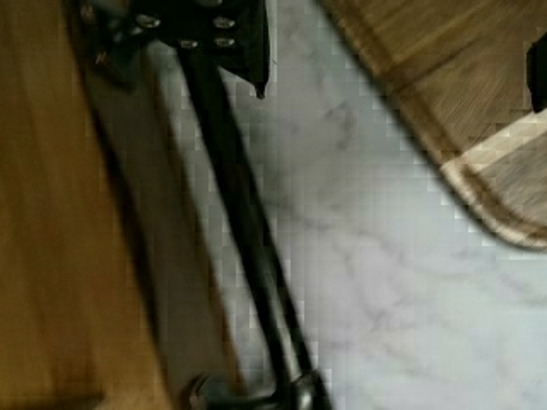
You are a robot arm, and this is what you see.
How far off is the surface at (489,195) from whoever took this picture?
about 321 mm
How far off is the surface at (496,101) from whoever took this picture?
about 327 mm
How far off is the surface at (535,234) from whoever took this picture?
about 315 mm
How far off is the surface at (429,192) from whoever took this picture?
about 341 mm
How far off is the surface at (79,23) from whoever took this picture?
about 278 mm
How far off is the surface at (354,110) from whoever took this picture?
about 356 mm
